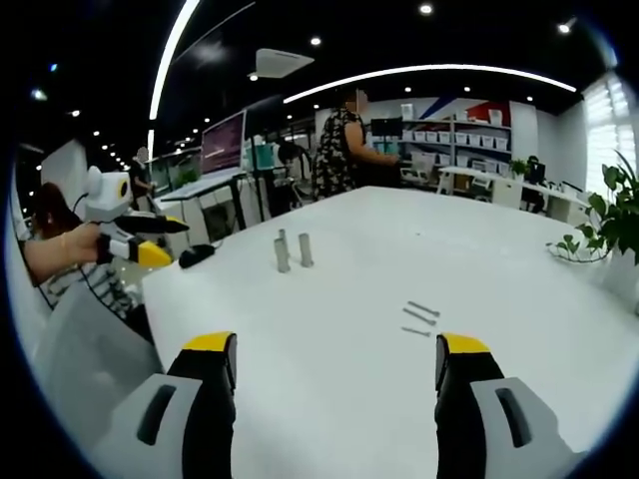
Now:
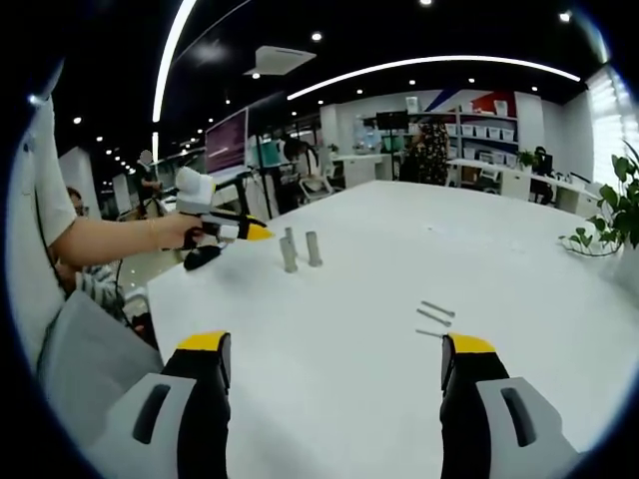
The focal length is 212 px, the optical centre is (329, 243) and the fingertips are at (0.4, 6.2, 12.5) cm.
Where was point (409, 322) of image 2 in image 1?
[396, 322]
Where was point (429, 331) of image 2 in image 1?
[414, 329]
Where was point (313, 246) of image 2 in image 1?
[305, 248]
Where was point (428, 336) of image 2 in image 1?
[413, 333]
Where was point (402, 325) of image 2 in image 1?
[390, 326]
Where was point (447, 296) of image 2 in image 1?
[433, 298]
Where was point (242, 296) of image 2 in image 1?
[236, 295]
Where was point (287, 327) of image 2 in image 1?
[280, 324]
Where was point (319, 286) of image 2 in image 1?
[310, 287]
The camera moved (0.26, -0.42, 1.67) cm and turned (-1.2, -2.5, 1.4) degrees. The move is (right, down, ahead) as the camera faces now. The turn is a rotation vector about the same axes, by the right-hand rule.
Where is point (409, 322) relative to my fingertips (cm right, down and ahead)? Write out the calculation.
Same point in image 1: (396, 322)
Lens distortion: small
Without the rotation = (396, 322) rotated by (1.2, 2.5, -1.4) degrees = (408, 316)
Disparity in y = 316 - 322 = -6 px, too small to triangulate
Depth ≈ 24.4 cm
Right of the camera ≈ 10.2 cm
Down from the camera ≈ 10.2 cm
From the fingertips = (right, down, depth) - fingertips = (10.2, 10.2, 24.4) - (0.4, 6.2, 12.5) = (9.8, 4.0, 11.9) cm
Between the fingers? no
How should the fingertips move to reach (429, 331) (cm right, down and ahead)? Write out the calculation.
Same point in image 1: (414, 329)
Lens distortion: too large to triangulate
Depth ≈ 22.3 cm
Right of the camera ≈ 12.3 cm
Down from the camera ≈ 10.8 cm
From the fingertips = (right, down, depth) - fingertips = (12.3, 10.8, 22.3) - (0.4, 6.2, 12.5) = (11.9, 4.6, 9.8) cm
Between the fingers? no
